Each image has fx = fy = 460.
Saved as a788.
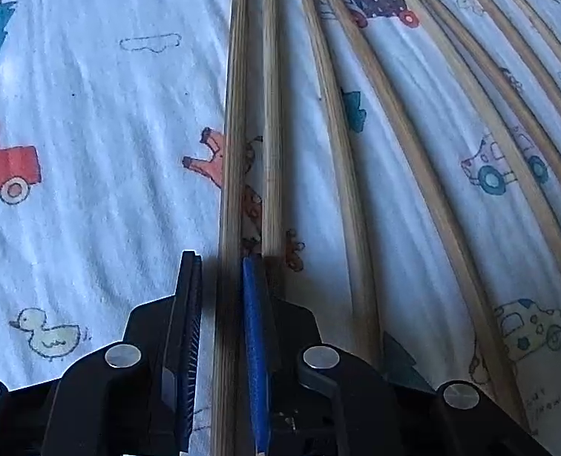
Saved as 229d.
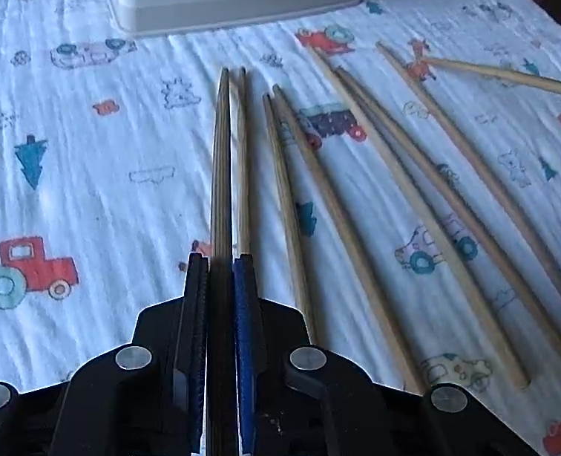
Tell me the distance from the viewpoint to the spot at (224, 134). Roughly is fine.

about 23 centimetres

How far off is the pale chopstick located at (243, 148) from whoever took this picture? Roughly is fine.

about 23 centimetres

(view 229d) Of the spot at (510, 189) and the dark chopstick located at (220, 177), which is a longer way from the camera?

the spot at (510, 189)

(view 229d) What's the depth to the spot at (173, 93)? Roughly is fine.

about 25 centimetres

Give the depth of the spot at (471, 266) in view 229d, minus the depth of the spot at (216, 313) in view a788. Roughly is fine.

10 centimetres

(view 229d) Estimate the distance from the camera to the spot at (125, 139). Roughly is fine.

about 22 centimetres

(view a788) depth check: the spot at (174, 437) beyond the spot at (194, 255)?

no

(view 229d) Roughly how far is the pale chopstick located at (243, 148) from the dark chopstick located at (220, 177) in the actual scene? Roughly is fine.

about 2 centimetres

